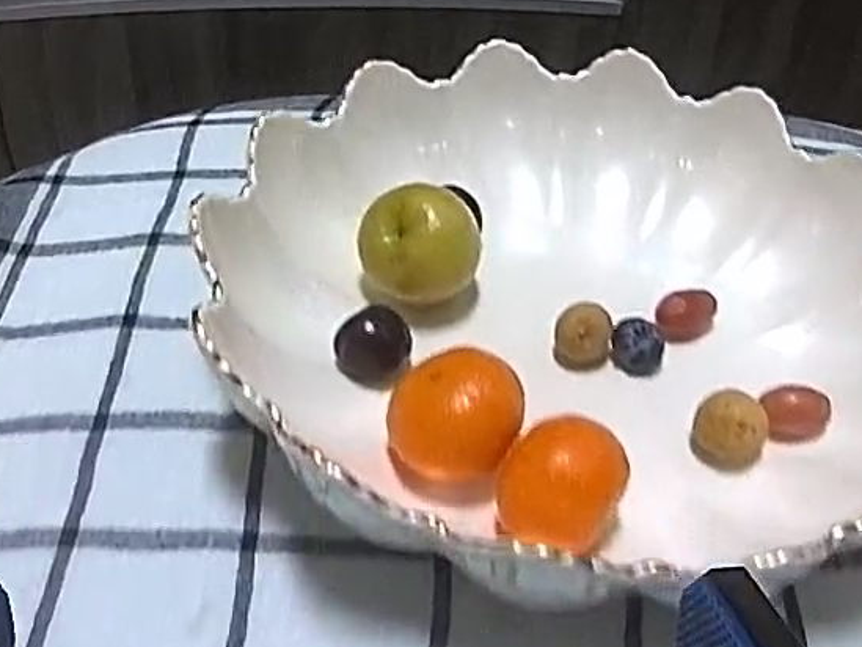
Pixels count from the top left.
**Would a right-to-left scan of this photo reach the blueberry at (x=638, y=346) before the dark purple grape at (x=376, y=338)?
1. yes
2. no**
1. yes

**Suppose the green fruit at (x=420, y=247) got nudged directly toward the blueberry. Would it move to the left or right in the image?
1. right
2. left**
1. right

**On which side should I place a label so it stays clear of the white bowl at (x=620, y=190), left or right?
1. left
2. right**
1. left

